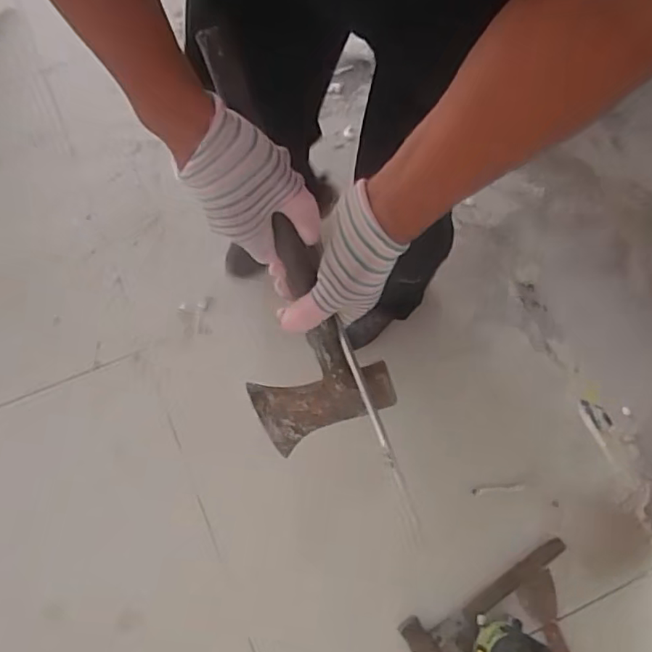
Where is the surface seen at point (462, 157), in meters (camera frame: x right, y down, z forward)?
(0.096, -0.117, 0.416)

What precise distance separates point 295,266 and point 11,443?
0.92m

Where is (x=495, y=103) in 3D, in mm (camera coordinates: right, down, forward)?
(111, -144, 389)

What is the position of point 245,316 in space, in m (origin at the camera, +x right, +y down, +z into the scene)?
(-0.177, -0.016, 1.279)

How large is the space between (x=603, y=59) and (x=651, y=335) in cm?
102.9

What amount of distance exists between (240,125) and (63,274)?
3.261ft

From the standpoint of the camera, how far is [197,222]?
1.28m

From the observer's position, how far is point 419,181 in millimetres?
436

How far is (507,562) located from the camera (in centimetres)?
103.7

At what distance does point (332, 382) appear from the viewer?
1.837ft

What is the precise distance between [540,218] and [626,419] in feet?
1.60

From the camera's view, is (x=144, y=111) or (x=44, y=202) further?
(x=44, y=202)

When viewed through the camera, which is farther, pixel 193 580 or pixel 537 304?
pixel 537 304

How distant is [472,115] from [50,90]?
4.549ft

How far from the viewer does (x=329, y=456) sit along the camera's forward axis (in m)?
1.18

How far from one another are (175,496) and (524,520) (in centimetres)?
67.1

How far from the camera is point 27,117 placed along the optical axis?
1.45 metres

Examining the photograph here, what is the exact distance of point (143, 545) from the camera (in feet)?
3.47

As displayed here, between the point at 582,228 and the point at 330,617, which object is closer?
the point at 330,617

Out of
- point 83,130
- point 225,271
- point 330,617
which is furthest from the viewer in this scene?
point 83,130

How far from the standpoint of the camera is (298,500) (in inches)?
44.99

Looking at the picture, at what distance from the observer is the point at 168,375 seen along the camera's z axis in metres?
1.18

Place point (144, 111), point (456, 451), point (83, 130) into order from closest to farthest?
1. point (144, 111)
2. point (456, 451)
3. point (83, 130)
